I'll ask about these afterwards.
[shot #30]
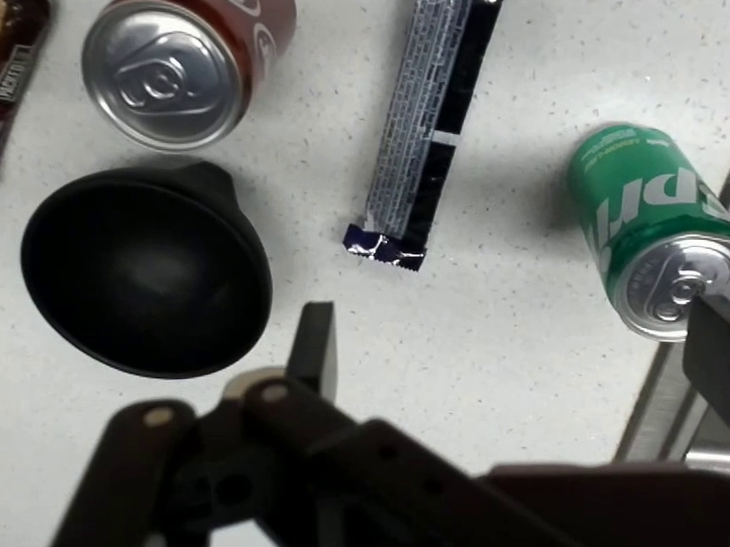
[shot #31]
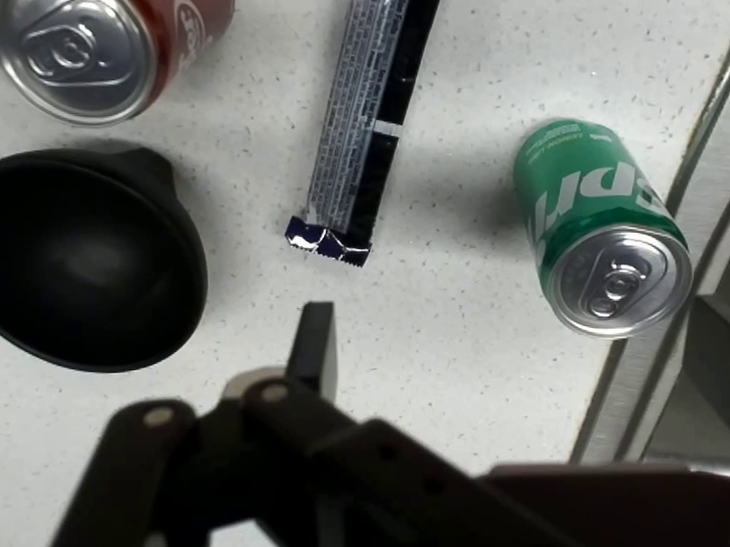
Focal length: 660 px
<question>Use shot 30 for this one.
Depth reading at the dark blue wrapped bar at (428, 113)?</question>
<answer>31.1 cm</answer>
